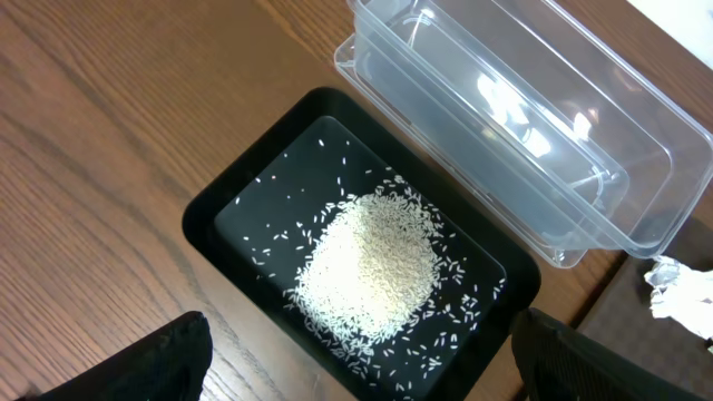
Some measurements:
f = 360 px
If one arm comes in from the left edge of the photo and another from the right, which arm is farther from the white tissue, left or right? left
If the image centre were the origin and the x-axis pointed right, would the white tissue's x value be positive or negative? positive
